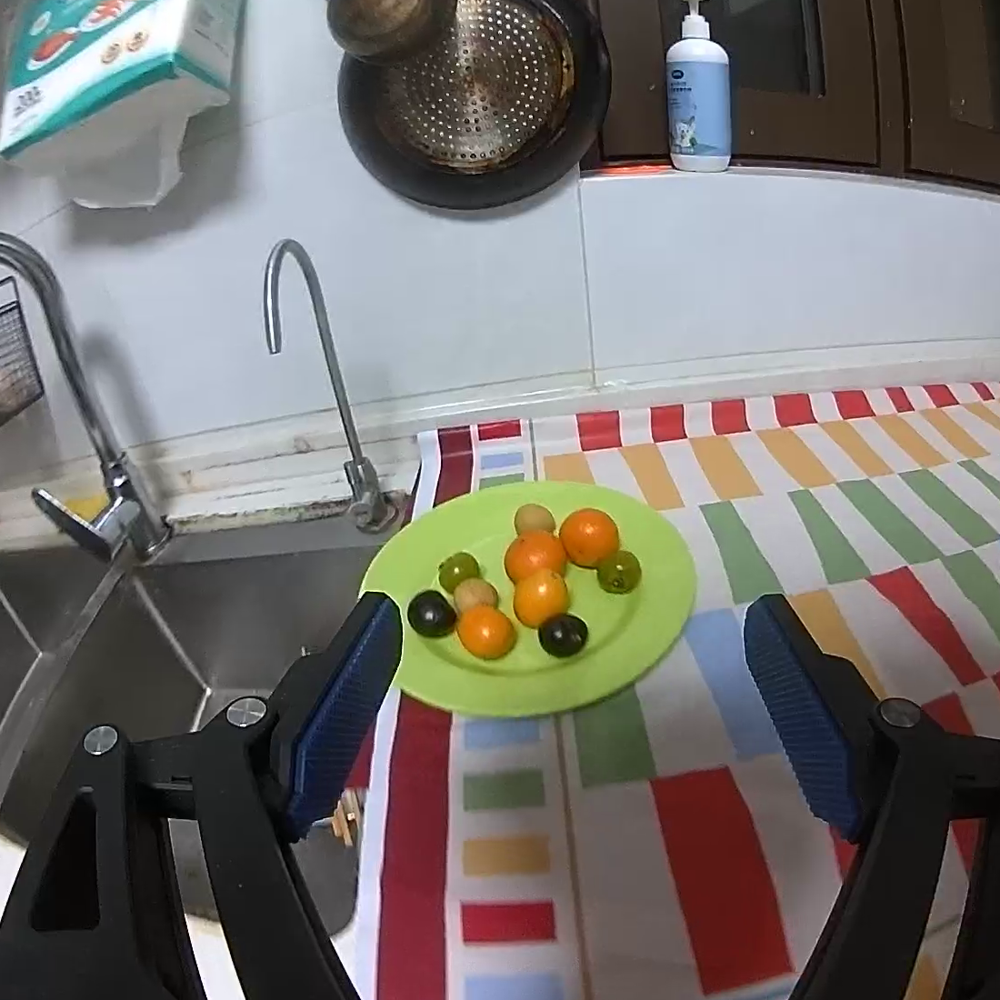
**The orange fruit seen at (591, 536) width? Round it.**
4 centimetres

